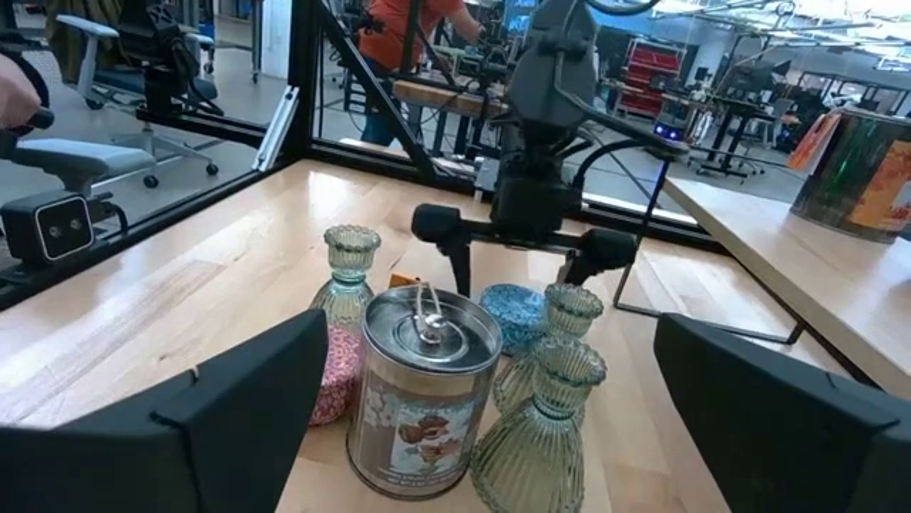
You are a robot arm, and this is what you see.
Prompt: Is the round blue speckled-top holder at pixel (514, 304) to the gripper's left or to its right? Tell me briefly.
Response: It's right for the round blue speckled-top holder.

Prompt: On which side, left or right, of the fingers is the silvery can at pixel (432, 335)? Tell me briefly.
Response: Going by the photo, left.

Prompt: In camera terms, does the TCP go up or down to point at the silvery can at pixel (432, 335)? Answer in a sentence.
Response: Go down to aim at the silvery can at pixel (432, 335).

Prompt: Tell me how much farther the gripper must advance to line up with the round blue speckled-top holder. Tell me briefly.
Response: Roughly 10.1 inches.

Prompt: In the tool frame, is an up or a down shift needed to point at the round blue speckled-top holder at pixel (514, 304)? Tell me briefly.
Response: Move down.

